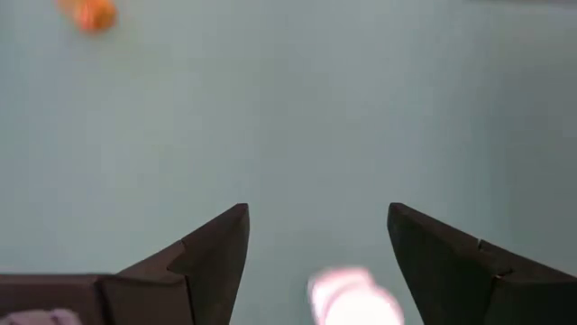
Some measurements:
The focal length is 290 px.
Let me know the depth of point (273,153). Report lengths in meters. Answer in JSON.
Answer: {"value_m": 0.26}
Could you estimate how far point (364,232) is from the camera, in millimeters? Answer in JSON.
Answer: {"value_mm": 242}
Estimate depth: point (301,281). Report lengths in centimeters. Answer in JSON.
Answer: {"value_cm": 23}
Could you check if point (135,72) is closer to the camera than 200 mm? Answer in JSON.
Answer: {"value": false}
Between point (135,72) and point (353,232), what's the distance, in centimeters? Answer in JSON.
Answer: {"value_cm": 25}
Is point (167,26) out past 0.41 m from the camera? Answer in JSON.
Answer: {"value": false}
